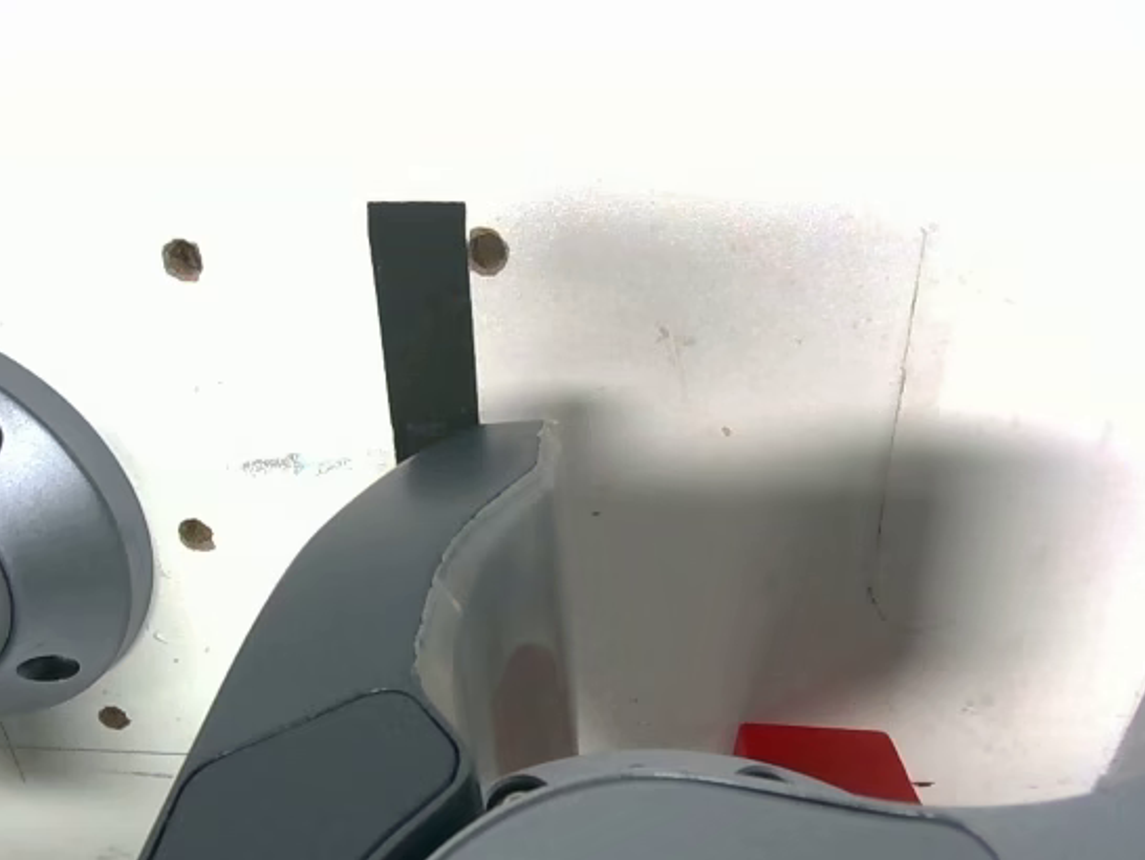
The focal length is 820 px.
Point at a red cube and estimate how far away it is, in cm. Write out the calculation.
Location: (825, 756)
Endpoints: (737, 736), (906, 770)
Size in the image = √((906 − 737)² + (770 − 736)²) = 172 px
Actual size ≈ 4.3 cm
Depth = focal length × actual size / size in the image = 820 × 4.3 / 172 = 20.5 cm
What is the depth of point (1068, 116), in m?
0.150
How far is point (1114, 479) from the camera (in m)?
0.181
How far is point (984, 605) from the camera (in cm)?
19.7
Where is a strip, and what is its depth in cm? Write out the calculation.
Location: (424, 328)
Endpoints: (381, 332), (472, 323)
Size in the image = √((472 − 381)² + (332 − 323)²) = 91 px
Actual size ≈ 2.0 cm
Depth = focal length × actual size / size in the image = 820 × 2.0 / 91 = 18.0 cm
